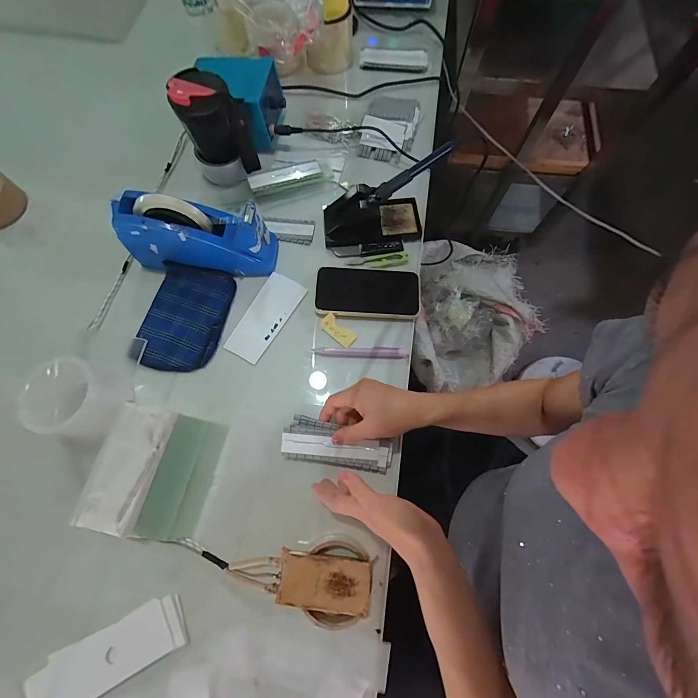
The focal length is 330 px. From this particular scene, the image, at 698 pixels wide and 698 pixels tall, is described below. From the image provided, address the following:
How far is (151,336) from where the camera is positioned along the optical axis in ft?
1.628

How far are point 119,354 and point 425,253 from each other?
2.681 ft

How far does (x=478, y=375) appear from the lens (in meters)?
0.972

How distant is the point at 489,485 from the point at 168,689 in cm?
43.6

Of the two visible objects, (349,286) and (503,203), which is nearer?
(349,286)

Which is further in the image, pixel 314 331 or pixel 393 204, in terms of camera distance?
pixel 393 204

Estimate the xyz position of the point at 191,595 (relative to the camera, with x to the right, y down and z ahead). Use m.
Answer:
(-0.186, 0.292, 0.396)

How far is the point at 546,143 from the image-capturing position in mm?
1131

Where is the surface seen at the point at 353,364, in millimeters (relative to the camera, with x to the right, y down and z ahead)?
(6, 23, 498)

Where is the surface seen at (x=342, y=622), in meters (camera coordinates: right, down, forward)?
(-0.007, 0.299, 0.366)

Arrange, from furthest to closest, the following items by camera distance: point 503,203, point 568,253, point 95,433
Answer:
point 568,253 > point 503,203 > point 95,433

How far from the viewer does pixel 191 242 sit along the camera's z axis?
48.0cm

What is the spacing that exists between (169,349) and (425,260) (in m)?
0.766

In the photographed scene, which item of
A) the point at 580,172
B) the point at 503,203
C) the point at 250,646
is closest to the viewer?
the point at 250,646

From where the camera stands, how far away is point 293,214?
1.881ft

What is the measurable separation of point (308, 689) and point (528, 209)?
158.5 centimetres

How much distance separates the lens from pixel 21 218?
0.579 metres

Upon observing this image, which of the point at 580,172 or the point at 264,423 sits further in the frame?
the point at 580,172

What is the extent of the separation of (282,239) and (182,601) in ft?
1.698

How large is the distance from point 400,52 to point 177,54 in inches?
18.51

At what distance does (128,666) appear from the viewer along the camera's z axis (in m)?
0.367

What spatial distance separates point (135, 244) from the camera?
487 millimetres

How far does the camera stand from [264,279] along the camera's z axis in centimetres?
54.5
